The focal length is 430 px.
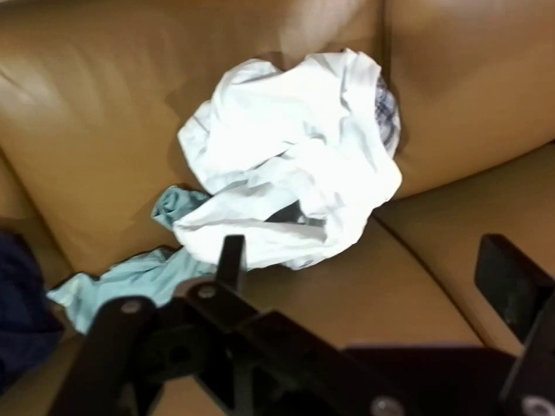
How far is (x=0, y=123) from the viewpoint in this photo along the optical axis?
1.767 ft

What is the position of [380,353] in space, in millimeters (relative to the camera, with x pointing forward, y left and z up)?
(95, -23, -32)

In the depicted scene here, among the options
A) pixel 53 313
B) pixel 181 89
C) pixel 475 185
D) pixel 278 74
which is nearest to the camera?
pixel 278 74

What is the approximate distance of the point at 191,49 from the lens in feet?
1.844

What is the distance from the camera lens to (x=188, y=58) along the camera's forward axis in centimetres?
56.5

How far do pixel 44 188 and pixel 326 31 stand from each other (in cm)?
45.4

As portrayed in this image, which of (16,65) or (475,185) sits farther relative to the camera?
(475,185)

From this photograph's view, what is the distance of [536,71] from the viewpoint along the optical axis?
81.2 cm

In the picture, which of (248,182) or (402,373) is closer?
(402,373)

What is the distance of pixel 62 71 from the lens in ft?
1.740

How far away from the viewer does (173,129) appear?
1.972 ft

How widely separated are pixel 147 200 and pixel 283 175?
222 mm

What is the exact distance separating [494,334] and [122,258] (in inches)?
22.96

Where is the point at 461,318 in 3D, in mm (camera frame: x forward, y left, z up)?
(668, -290, -173)

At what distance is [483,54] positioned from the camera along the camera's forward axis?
2.445 ft

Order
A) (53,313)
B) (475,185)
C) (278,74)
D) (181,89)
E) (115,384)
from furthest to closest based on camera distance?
(475,185), (53,313), (181,89), (278,74), (115,384)

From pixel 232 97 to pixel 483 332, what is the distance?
505mm

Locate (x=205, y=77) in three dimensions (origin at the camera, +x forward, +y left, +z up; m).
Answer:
(0.583, 0.098, 0.177)

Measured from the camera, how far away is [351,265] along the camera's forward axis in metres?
0.775

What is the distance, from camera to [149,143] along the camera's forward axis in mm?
599

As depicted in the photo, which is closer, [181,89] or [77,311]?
[181,89]

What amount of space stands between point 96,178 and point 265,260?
264mm

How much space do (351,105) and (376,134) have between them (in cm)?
5.6
